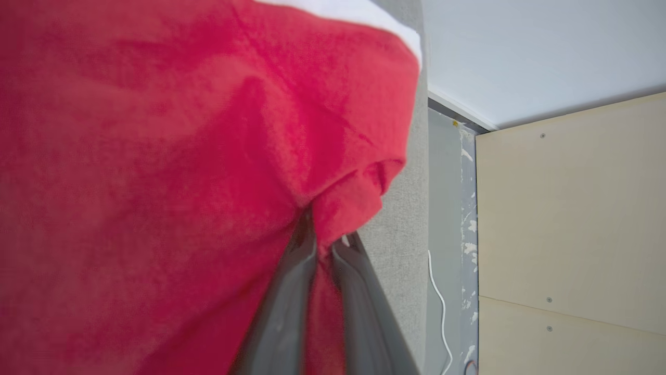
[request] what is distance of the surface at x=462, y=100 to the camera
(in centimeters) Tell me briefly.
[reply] The estimated depth of the surface at x=462, y=100 from the camera is 71.6 centimeters.
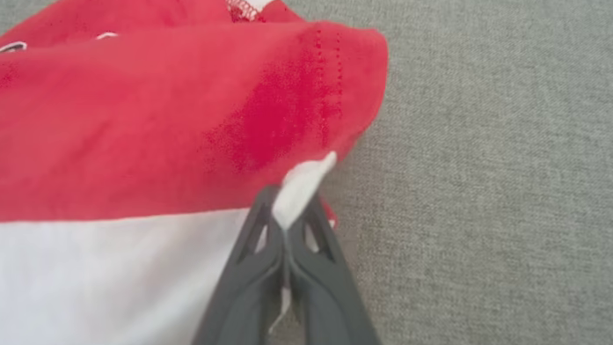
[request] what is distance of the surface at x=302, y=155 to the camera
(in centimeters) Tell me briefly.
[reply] The estimated depth of the surface at x=302, y=155 from the camera is 12.0 centimeters.
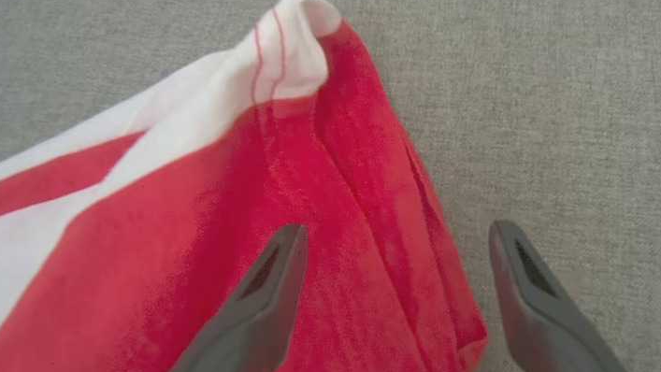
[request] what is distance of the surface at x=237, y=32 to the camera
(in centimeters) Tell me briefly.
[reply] The estimated depth of the surface at x=237, y=32 from the camera is 17.8 centimeters.
